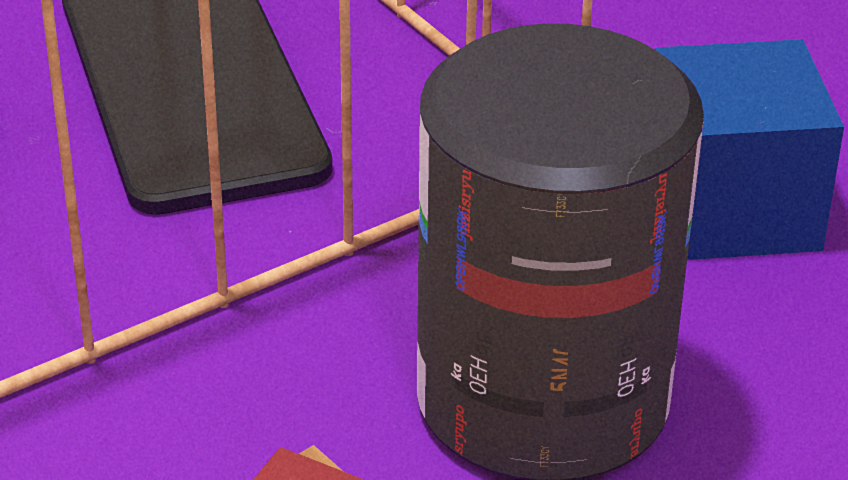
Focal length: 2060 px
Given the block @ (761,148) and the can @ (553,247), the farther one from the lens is the block.
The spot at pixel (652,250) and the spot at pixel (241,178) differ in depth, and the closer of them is the spot at pixel (652,250).
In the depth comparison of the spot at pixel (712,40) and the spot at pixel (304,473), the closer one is the spot at pixel (304,473).
